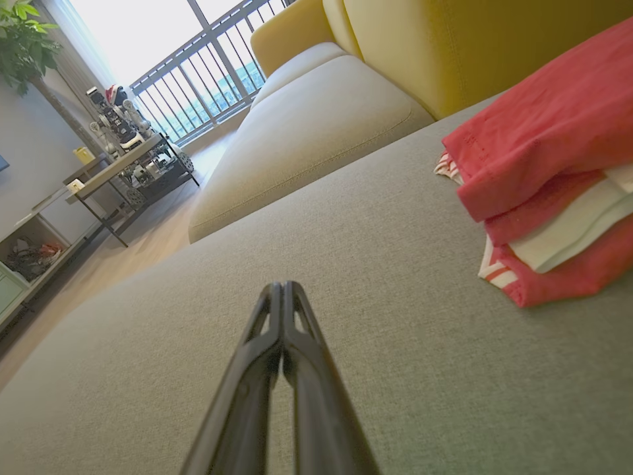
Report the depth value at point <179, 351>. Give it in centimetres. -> 27.2 centimetres
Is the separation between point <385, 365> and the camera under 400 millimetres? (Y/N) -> Y
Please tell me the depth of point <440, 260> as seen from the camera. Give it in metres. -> 0.217 metres
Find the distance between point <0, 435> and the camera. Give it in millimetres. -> 320 millimetres
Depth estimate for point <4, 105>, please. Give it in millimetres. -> 2376 millimetres
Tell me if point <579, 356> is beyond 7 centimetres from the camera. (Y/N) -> Y
